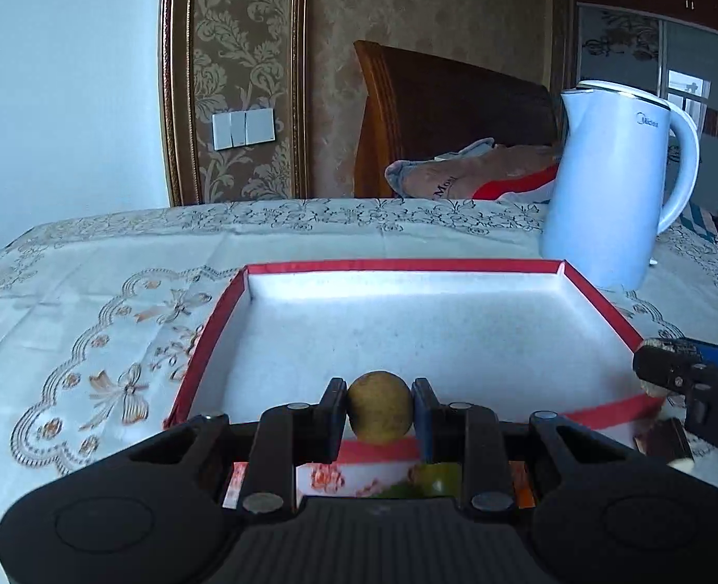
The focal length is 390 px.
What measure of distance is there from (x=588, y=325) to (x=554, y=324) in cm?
3.5

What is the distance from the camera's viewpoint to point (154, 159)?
78.3 cm

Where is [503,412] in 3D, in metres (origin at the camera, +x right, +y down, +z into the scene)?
(0.094, 0.079, 0.234)

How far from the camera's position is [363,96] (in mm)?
1197

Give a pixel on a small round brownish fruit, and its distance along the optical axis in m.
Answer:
(380, 413), 0.135 m

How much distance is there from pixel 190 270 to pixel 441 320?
0.28 meters

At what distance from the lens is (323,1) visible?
93.1 centimetres

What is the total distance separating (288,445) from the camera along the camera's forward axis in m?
0.08

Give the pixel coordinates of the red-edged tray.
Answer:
(599,302)

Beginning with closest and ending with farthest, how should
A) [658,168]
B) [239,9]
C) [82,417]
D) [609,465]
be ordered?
[609,465] → [82,417] → [658,168] → [239,9]

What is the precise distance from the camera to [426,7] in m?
1.23

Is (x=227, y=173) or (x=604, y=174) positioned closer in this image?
(x=604, y=174)

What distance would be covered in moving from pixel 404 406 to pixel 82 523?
4.43 inches

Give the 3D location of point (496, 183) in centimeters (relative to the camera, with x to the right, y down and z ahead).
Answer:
(41.7, -33.2, 111.3)

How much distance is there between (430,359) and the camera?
28.3 cm

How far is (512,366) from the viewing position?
0.896 feet

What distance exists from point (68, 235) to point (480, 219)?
2.239ft

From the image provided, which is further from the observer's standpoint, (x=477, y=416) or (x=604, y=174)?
(x=604, y=174)

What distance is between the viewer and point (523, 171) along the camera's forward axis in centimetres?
131.7
